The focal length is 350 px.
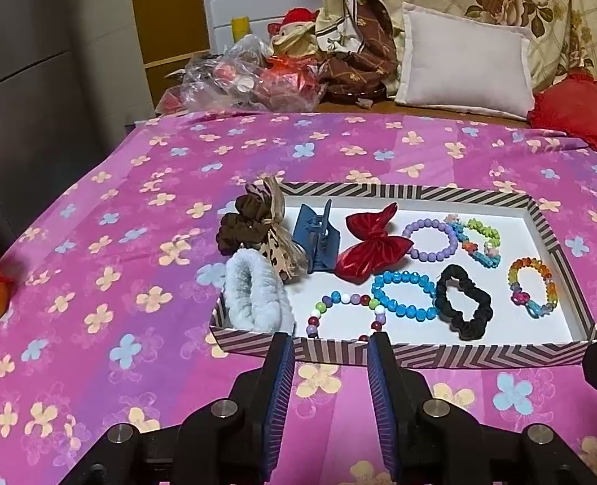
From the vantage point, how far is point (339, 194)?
0.428 metres

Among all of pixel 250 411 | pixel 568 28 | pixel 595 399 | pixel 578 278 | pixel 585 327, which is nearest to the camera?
pixel 250 411

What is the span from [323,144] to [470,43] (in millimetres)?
640

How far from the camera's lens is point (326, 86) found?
0.913m

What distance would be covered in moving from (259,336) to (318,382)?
6.0 cm

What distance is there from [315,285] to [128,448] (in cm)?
28.5

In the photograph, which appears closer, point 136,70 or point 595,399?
point 595,399

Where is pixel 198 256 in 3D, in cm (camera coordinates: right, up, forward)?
(-12.0, -1.7, 40.3)

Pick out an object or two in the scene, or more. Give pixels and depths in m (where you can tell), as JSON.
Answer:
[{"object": "black scrunchie", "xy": [463, 301], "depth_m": 0.300}, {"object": "blue bead bracelet", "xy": [404, 295]}, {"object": "striped-rim tray", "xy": [445, 357], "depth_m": 0.237}, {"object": "white pillow", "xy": [468, 61], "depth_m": 0.802}, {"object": "grey fridge", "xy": [5, 61]}, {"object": "light-blue scrunchie", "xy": [256, 294], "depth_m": 0.282}]

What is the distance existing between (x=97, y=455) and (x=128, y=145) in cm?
76.7

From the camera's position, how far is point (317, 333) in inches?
11.51

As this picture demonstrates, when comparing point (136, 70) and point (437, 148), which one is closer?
point (437, 148)

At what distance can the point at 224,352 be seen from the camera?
295 mm

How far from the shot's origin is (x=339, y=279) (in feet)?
1.130

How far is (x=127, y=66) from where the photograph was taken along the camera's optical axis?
51.10 inches

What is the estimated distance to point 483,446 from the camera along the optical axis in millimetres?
58

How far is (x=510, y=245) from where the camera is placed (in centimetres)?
34.9

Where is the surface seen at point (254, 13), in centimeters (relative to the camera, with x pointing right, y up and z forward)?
(-17.9, 82.3, 105.1)
